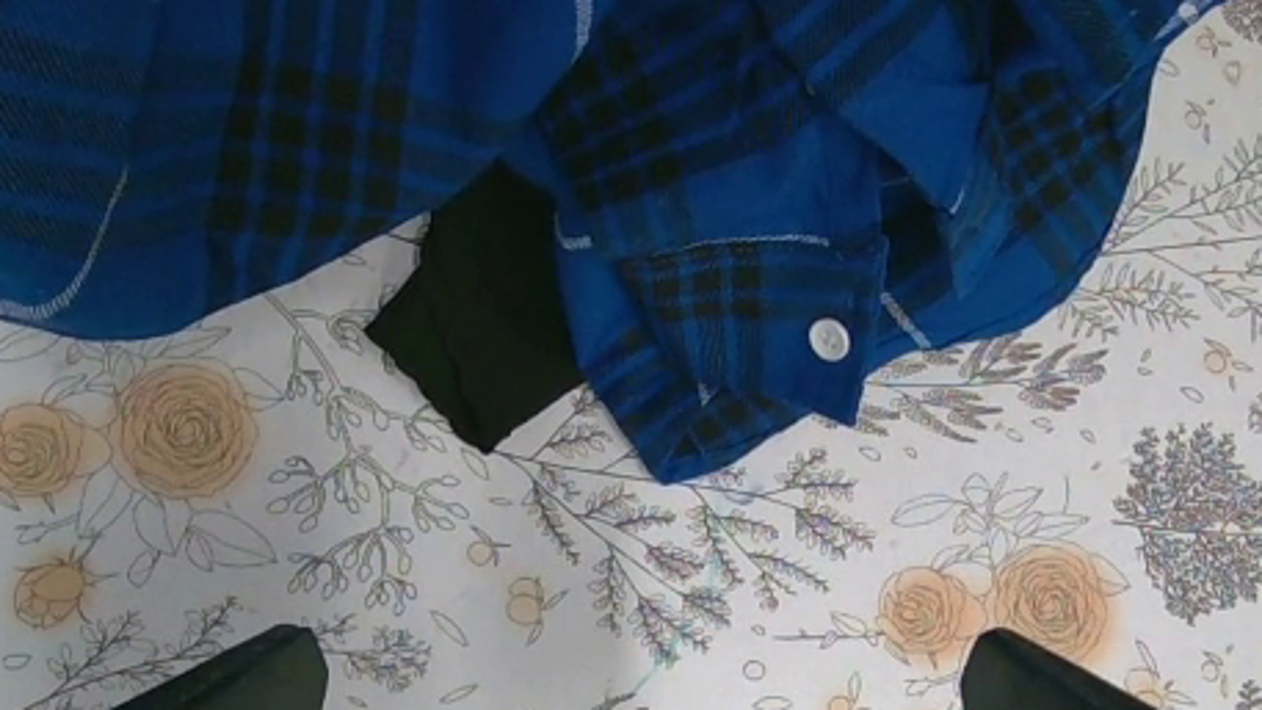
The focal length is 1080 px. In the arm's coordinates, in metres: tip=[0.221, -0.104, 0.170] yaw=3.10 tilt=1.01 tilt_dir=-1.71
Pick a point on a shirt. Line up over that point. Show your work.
Shirt: pixel (816, 87)
Spot straight below the gripper: (564, 653)
Offset right in the picture ≈ 0.043 m
Offset up in the picture ≈ 0.116 m
Picture right, in the arm's axes = (cos(yaw), sin(yaw)) = (cos(3.10), sin(3.10)) = (-0.999, 0.042)
Picture up, in the arm's axes = (-sin(yaw), cos(yaw)) = (-0.042, -0.999)
Move = offset right × picture right + offset up × picture up = 0.043 × (-0.999, 0.042) + 0.116 × (-0.042, -0.999) = (-0.048, -0.114) m
Goal = tip + move = (0.221, -0.104) + (-0.048, -0.114) = (0.173, -0.218) m
Distance to move = √((-0.048)² + (-0.114)²) = 0.124 m
Lined up already (within 0.02 m)? 0.124 ≥ 0.02, so no
